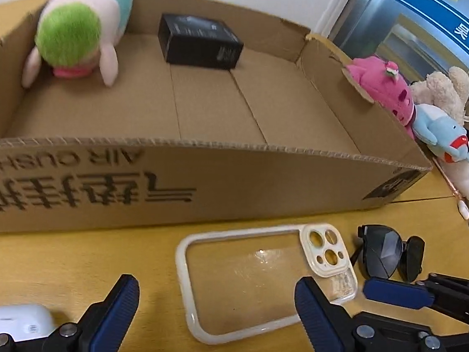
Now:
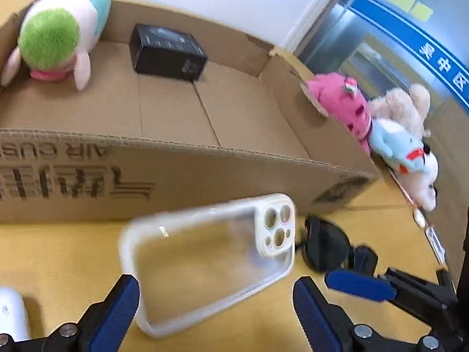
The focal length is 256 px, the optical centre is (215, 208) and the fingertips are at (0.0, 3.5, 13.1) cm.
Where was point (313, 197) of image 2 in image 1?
[365, 194]
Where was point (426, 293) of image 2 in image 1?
[466, 293]
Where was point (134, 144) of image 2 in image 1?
[169, 145]
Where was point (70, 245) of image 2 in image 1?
[104, 255]
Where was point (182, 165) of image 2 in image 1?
[227, 164]
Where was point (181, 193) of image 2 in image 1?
[226, 195]
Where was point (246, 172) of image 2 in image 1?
[292, 169]
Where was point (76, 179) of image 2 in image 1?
[105, 187]
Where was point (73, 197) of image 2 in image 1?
[104, 205]
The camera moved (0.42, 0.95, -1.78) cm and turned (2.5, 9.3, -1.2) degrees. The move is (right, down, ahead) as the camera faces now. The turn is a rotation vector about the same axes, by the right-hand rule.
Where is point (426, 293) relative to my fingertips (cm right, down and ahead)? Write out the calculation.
Match in image 1: (466, 293)
Lens distortion: too large to triangulate
Estimated depth ≈ 14.9 cm
Right of the camera ≈ 17.5 cm
Down from the camera ≈ 7.0 cm
Offset = (right, down, depth) − fingertips = (17.5, 7.0, 14.9) − (0.0, 3.5, 13.1) = (17.5, 3.5, 1.8) cm
Between the fingers? no
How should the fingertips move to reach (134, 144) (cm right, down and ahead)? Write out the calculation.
Match in image 1: (169, 145)
Lens distortion: too large to triangulate
Estimated depth ≈ 11.9 cm
Right of the camera ≈ -4.0 cm
Down from the camera ≈ -3.2 cm
Offset = (right, down, depth) − fingertips = (-4.0, -3.2, 11.9) − (0.0, 3.5, 13.1) = (-4.0, -6.7, -1.2) cm
Between the fingers? no
